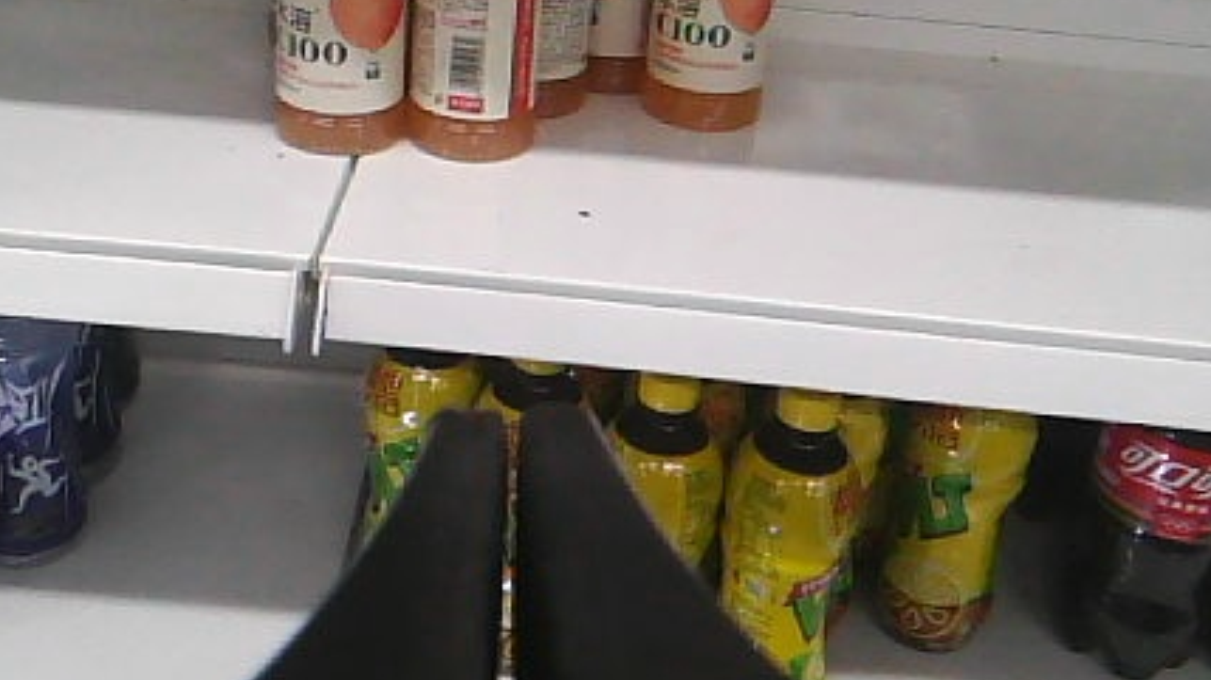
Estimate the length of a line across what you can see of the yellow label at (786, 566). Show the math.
Physical span ~ 5.7 cm
Endpoints: (724, 554), (837, 577)
Span in the image = sqrt((837 - 724)**2 + (577 - 554)**2) = 115 px
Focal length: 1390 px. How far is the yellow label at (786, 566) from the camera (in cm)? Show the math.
Distance from the camera = focal length * physical span / span in the image = 1390 * 5.7 / 115 = 68.9 cm
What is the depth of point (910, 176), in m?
0.706
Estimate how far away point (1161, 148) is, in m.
0.758
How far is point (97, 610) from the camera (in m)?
0.806
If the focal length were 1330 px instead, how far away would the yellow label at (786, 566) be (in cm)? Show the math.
Distance from the camera = focal length * physical span / span in the image = 1330 * 5.7 / 115 = 65.9 cm
